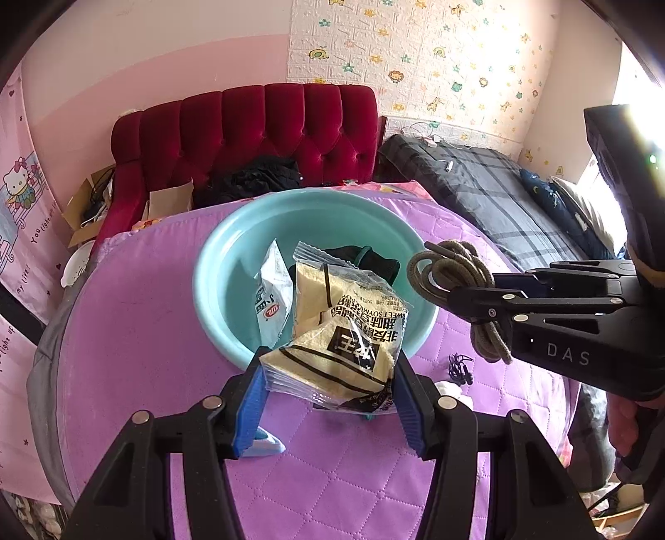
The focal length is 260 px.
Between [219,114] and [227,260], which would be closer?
[227,260]

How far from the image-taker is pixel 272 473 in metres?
0.219

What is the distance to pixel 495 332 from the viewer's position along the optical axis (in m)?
0.133

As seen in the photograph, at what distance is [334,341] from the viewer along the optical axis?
10.9 cm

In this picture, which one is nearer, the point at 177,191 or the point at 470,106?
the point at 177,191

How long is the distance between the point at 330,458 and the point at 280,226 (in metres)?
0.306

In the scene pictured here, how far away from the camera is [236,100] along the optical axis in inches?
31.67

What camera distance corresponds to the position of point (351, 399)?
10.4 cm

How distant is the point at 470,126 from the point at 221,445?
2.002 meters

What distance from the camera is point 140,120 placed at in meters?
0.684

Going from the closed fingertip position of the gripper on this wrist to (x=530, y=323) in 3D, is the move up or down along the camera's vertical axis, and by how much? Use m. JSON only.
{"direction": "up", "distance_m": 0.020}

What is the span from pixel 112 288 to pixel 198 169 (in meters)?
0.802

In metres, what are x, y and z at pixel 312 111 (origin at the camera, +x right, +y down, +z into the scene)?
(-0.066, -0.776, 0.928)

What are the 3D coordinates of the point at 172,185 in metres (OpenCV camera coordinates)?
(-0.670, -0.443, 0.892)

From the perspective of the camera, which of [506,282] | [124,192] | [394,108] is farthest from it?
[394,108]

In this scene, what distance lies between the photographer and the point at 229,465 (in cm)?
21.5

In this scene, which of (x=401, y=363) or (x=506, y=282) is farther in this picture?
(x=506, y=282)

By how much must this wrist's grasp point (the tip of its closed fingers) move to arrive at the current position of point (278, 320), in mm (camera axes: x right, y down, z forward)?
(-50, -1, 126)

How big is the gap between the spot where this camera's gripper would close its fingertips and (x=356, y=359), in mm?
27

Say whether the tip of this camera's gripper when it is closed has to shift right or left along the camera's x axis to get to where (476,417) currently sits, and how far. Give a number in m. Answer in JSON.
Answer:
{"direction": "right", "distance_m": 0.051}

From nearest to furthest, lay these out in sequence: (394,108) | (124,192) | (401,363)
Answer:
(401,363) < (124,192) < (394,108)

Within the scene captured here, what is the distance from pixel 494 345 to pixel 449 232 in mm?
378

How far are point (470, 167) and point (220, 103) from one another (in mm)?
1320

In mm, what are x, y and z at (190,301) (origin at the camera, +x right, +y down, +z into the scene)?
(-195, 20, 326)

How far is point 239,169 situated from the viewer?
0.903m

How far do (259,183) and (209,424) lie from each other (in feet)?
3.074

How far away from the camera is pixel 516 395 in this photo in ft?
0.893
